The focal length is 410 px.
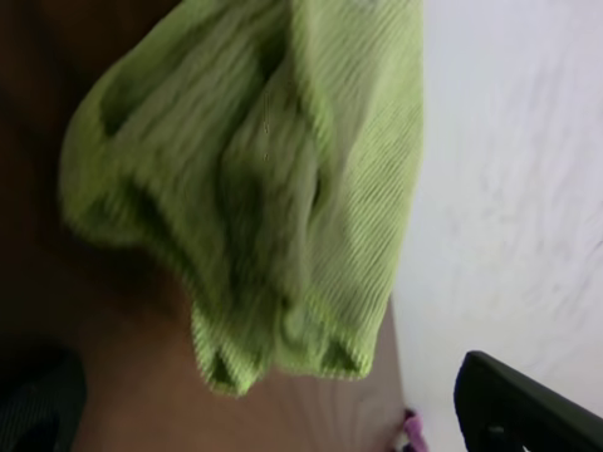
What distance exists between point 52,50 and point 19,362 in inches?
2.64

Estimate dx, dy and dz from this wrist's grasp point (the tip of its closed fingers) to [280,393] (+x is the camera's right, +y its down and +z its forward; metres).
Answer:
(-0.002, 0.059, 0.130)

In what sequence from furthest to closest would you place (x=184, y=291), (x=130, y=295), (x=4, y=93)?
(x=184, y=291), (x=130, y=295), (x=4, y=93)

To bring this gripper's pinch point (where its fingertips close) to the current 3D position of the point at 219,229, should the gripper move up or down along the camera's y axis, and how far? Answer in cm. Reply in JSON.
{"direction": "up", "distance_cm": 3.3}

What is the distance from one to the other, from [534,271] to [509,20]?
0.700 ft

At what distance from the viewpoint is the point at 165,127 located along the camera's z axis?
0.08 m

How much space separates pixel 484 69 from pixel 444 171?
0.08 metres

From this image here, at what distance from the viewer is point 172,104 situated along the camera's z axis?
0.08 meters

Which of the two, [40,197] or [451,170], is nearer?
[40,197]

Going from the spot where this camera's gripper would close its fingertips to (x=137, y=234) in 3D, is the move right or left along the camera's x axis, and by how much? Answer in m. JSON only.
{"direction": "left", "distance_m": 0.027}

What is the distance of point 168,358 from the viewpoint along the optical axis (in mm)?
131

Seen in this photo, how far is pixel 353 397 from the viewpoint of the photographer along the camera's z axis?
38.6cm

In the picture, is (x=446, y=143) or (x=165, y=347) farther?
(x=446, y=143)

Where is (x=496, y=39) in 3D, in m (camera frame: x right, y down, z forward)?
(0.098, -0.095, 0.215)

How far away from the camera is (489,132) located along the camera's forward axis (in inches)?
10.16

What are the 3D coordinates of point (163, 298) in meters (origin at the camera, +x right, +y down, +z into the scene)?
(-0.042, 0.022, 0.122)

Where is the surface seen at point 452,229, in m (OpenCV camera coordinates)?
(0.121, 0.003, 0.340)

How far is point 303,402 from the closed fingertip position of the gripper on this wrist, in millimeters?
187

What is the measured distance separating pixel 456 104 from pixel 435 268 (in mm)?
182

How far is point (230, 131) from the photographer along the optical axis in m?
0.09

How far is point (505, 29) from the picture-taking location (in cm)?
21.0

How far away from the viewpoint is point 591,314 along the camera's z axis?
1.184 ft

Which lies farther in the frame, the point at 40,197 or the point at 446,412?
the point at 446,412

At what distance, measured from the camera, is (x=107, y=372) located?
10.8 centimetres

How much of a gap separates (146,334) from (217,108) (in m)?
0.07

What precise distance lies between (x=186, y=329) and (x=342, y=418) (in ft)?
0.91

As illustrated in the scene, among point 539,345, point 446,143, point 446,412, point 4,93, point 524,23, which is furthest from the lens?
point 446,412
